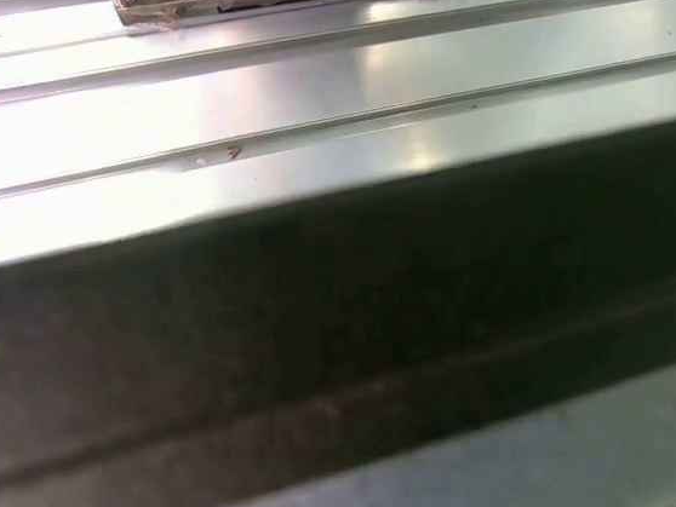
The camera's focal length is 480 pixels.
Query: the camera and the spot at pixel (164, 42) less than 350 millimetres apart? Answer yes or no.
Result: yes
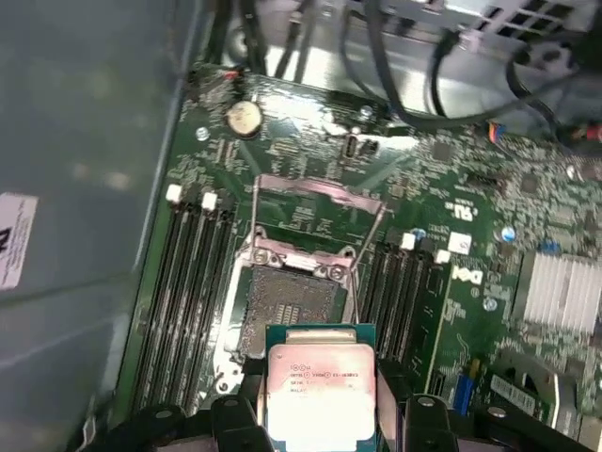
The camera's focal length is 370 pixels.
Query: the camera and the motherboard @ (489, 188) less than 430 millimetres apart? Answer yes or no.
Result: yes
